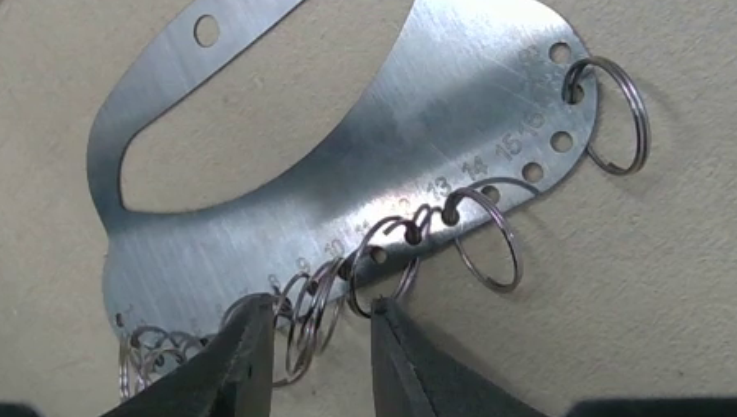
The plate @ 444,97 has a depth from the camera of 15.3 centimetres.
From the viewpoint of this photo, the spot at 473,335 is 16.0 centimetres away.
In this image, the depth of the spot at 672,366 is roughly 14.3 centimetres.
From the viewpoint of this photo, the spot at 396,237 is 16.3 centimetres away.
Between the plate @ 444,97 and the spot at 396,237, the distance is 3.3 centimetres.
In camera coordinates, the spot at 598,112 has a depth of 14.1 centimetres.
